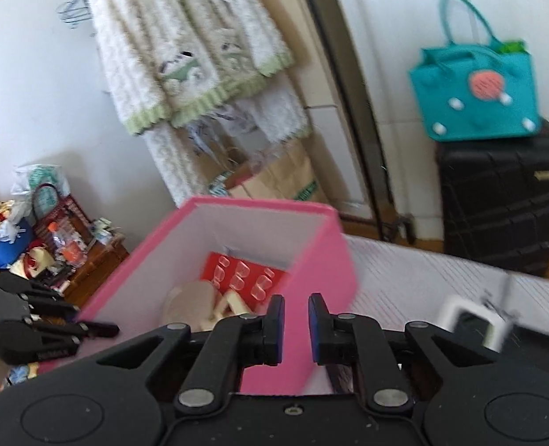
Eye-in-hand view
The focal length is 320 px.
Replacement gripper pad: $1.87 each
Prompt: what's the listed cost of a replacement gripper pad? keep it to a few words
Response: $1.87 each

Prompt: Would you say pixel (261, 304) sits under 11 inches away from the camera? Write 1 for yes and 0 for no.
Response: 0

Prompt: What's the depth to pixel (519, 290)? (Unit: inches) Tell me briefly.
Response: Roughly 9.8 inches from the viewpoint.

Prompt: How far off is the box @ (326, 257) from whoever took this picture? (Unit: inches) Tell me briefly.
Response: Maybe 10.8 inches.

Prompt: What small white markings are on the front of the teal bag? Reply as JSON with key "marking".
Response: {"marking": "dots"}

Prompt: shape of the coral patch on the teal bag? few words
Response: roughly round

Prompt: closer one? the black suitcase @ (503, 204) / the spot @ (433, 275)
Tell me briefly.
Response: The spot @ (433, 275) is nearer.

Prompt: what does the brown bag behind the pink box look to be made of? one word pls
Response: Paper

